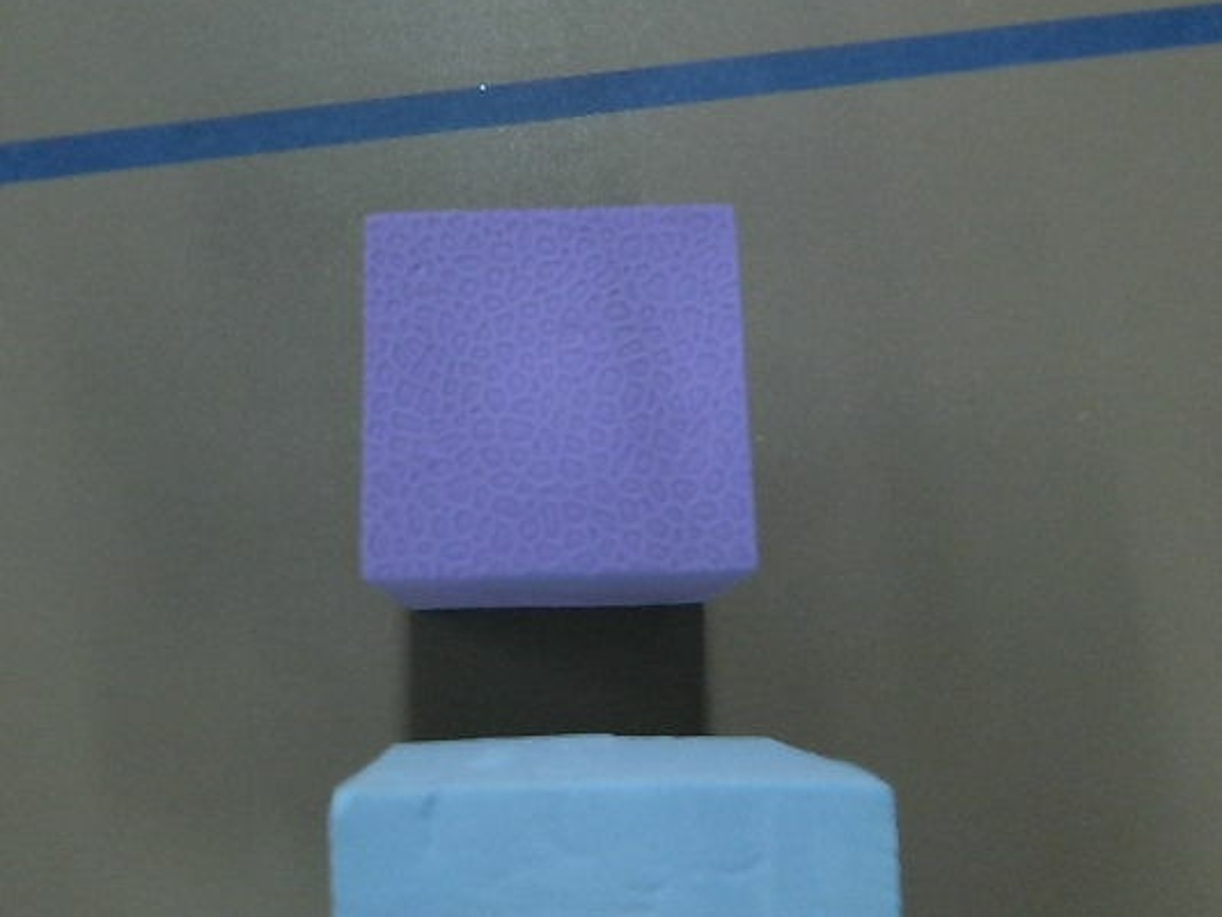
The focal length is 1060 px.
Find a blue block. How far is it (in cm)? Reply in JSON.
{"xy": [615, 883], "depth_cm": 10.8}
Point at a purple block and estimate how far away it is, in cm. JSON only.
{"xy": [553, 402], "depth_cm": 16.6}
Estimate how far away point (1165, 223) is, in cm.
23.3
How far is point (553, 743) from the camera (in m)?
0.141
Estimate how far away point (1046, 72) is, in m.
0.240
